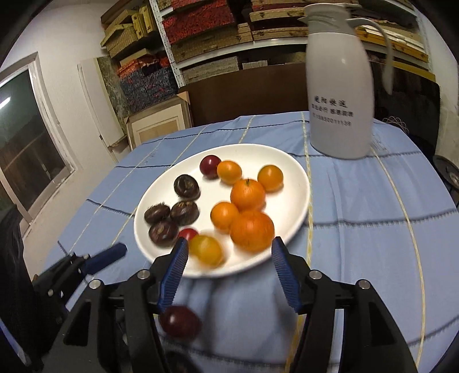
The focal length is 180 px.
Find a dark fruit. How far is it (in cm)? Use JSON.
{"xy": [185, 211], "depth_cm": 23.4}
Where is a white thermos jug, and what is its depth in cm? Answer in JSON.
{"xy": [338, 70], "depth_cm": 18.7}
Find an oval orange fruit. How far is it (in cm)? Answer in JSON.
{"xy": [252, 229], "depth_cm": 16.4}
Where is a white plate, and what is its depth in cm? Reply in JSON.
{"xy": [286, 207], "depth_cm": 22.3}
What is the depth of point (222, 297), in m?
0.164
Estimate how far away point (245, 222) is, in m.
0.170
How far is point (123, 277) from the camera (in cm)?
20.5
